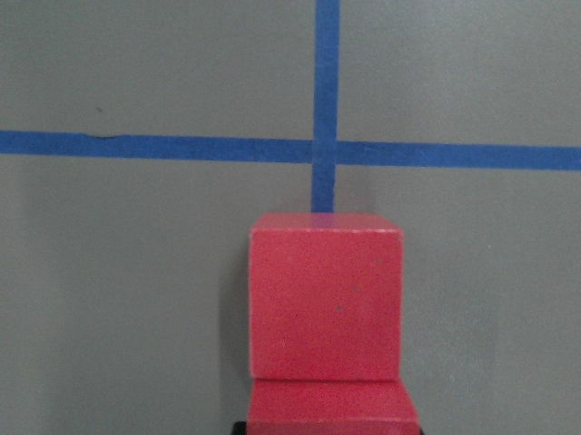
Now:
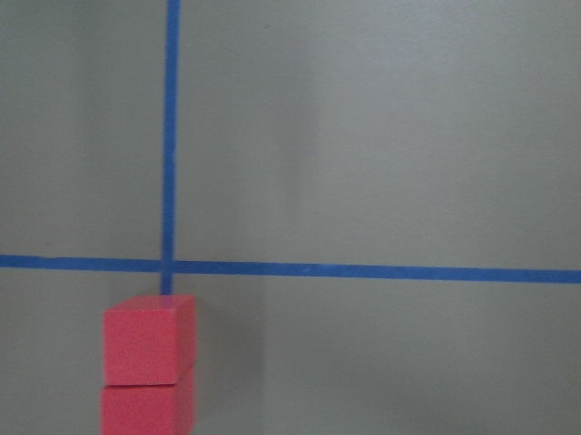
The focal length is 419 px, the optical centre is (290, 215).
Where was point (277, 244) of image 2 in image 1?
[530, 111]
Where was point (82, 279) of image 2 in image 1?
[163, 177]
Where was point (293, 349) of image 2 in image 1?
[546, 301]
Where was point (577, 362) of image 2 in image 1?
out of view
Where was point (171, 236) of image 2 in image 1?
[330, 95]
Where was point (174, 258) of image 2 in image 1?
[335, 139]
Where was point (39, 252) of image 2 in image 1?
[82, 127]
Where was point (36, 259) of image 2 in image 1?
[78, 140]
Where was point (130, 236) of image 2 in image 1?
[253, 97]
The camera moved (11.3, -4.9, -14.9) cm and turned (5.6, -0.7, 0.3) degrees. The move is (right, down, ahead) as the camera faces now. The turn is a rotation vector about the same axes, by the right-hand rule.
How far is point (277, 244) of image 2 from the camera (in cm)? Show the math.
Match in image 1: (530, 111)
Lens distortion: small
Without the rotation = (530, 111) rotated by (-5.6, 0.7, -0.3) degrees = (532, 152)
Parallax in x = 532 − 277 = 255 px
Pixels from centre = 532 − 290 = 242 px
Depth = (focal length × move right − pixels from centre × move ahead) ÷ parallax = (419 × 11.3 − 242 × (-14.9)) ÷ 255 = (4734.7 − (-3605.8)) ÷ 255 = 8340.5 ÷ 255 = 32.7 cm
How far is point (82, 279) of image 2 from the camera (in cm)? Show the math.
Match in image 1: (163, 177)
Lens distortion: small
Without the rotation = (163, 177) rotated by (-5.6, 0.7, -0.3) degrees = (169, 219)
Parallax in x = 169 − 82 = 87 px
Pixels from centre = 169 − 290 = -121 px
Depth = (focal length × move right − pixels from centre × move ahead) ÷ parallax = (419 × 11.3 − (-121) × (-14.9)) ÷ 87 = (4734.7 − 1802.9) ÷ 87 = 2931.8 ÷ 87 = 33.7 cm
